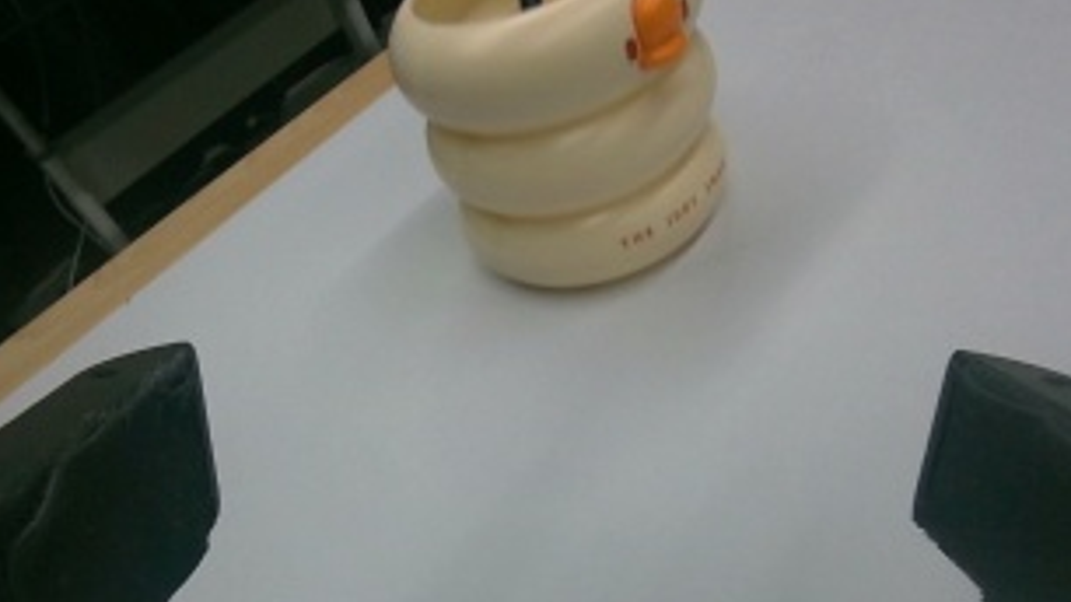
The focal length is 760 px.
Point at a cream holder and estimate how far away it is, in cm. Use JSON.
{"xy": [568, 138], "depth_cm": 23.1}
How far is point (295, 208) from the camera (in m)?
0.392
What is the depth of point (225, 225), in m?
0.404
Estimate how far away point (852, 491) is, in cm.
19.7
